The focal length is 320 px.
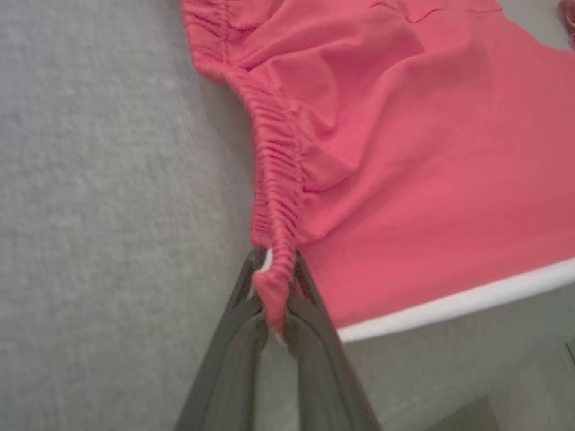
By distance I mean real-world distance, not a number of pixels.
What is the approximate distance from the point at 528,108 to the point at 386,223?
0.523 feet

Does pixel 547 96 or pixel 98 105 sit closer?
pixel 98 105

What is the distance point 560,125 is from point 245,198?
0.794ft

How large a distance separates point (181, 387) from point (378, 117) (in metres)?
0.138

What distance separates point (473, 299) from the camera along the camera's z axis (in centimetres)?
14.5

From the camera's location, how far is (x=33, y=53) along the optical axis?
0.100 m

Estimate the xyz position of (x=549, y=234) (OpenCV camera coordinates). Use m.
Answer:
(0.150, 0.011, 0.184)

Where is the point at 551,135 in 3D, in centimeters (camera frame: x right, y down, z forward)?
(17.8, -5.4, 21.9)

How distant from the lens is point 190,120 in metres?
0.115

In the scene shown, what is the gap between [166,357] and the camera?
0.092 meters

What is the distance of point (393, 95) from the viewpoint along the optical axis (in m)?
0.163

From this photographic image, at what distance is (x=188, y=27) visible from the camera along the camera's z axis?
0.121m

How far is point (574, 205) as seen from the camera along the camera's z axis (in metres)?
0.199

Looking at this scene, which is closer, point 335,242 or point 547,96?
point 335,242

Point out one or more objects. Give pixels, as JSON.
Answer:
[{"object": "gathered waistband", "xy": [277, 178]}]

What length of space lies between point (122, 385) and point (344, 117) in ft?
0.444

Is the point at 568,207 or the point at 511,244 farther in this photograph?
the point at 568,207

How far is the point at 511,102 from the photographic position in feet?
0.698
